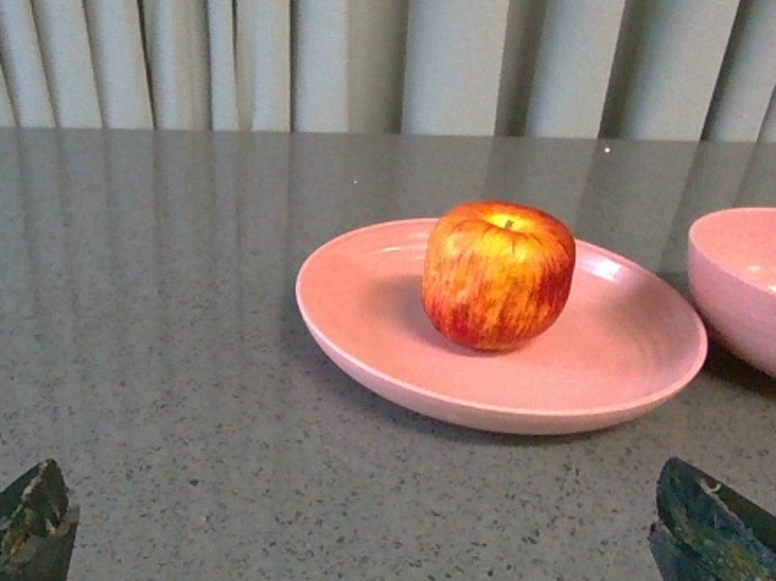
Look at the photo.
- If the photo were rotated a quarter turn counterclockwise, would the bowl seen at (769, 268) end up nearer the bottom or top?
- Top
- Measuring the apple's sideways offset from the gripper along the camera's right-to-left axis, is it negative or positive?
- Negative
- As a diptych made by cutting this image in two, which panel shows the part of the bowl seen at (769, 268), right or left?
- Right
